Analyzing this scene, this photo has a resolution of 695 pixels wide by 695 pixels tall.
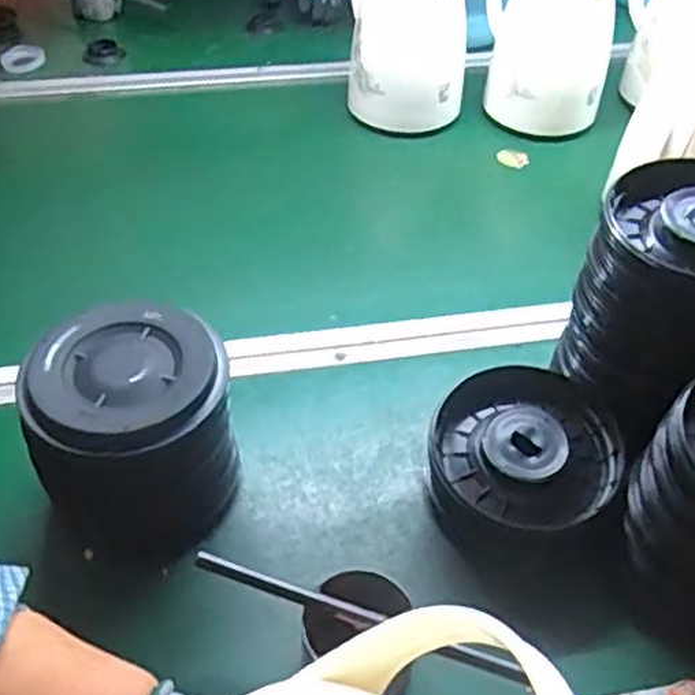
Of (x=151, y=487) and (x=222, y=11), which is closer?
(x=151, y=487)

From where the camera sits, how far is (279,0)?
3.649 ft

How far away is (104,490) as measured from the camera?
56.7 cm

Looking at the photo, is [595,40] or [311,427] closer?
[311,427]

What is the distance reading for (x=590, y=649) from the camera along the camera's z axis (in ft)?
1.802

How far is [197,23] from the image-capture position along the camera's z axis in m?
1.050

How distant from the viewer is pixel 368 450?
0.654m

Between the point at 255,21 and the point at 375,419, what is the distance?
0.670 metres

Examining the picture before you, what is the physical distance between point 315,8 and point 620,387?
0.729m

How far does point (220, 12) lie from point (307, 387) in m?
0.642

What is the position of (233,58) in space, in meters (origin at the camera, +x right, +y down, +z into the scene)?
(-0.154, -0.391, 1.054)

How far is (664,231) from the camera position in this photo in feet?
1.941

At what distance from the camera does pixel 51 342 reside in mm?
539

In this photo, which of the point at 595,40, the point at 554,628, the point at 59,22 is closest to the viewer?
the point at 554,628

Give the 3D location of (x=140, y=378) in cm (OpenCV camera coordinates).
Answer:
(-14.1, 2.1, 53.8)

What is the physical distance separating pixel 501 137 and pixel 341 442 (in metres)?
0.477

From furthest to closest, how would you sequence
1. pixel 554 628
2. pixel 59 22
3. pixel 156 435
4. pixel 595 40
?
1. pixel 59 22
2. pixel 595 40
3. pixel 554 628
4. pixel 156 435

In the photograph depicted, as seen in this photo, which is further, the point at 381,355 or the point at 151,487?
the point at 381,355

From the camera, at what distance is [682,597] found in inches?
21.12

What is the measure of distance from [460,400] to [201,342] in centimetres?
20.3

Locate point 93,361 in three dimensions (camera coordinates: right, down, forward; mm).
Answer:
(-174, 10, 541)

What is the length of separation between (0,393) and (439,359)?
385 mm

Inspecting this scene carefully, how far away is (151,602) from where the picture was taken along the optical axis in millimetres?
585
